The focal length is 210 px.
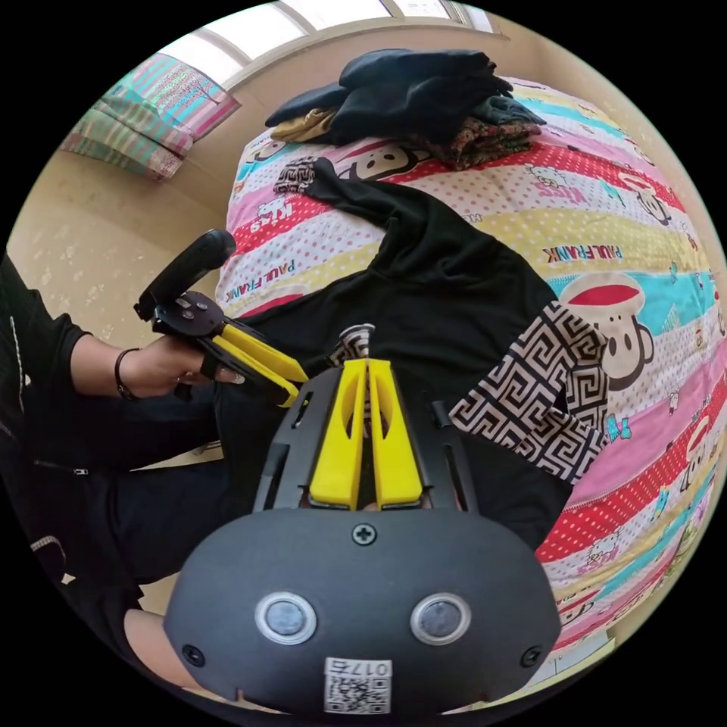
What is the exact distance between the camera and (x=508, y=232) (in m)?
0.18

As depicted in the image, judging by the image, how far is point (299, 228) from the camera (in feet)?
0.90

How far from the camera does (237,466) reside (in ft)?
0.91

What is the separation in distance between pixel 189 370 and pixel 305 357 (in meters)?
0.13

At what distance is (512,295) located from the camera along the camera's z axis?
0.18m

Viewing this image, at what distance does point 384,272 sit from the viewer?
221mm

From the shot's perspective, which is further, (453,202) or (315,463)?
(453,202)

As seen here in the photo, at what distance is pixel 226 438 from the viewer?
28.4cm

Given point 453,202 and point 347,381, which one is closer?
point 347,381

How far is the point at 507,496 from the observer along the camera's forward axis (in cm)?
17.9

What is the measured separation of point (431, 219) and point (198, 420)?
479 millimetres

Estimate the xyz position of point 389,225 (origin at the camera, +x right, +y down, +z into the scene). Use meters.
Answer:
(0.028, -0.160, 0.200)

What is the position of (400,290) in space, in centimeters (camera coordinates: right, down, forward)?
(4.0, -8.9, 22.1)

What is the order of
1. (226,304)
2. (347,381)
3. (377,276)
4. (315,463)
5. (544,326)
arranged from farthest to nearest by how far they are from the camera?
(226,304) → (377,276) → (544,326) → (347,381) → (315,463)

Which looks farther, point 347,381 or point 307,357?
point 307,357

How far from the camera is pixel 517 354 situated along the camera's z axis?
177 millimetres

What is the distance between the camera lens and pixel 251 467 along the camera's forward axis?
0.27 metres

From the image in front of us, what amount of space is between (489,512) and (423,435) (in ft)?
0.68

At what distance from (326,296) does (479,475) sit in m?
0.27

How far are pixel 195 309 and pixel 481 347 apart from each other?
0.28 metres

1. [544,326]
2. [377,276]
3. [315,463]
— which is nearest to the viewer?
[315,463]

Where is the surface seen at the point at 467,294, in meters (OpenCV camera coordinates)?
(0.109, -0.081, 0.199)

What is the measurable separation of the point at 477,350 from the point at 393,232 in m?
0.15
